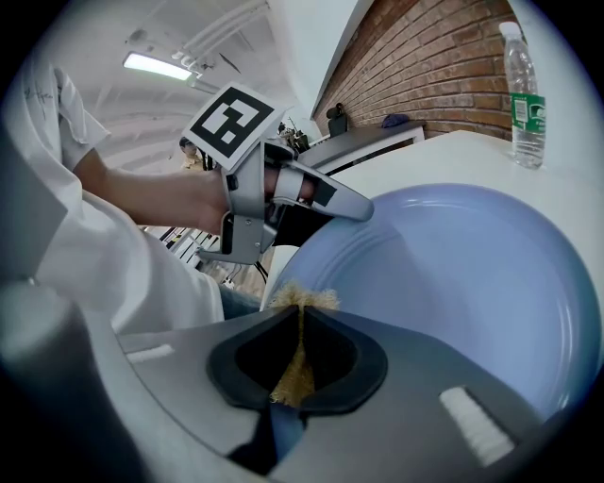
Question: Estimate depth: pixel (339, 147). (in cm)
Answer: That's 75.7 centimeters.

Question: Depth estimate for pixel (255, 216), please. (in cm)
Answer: It's 11.3 centimeters away.

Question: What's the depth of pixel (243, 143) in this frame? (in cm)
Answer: About 8.7 centimeters.

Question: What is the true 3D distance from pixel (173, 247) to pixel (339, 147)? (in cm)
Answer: I get 238.6 centimeters.

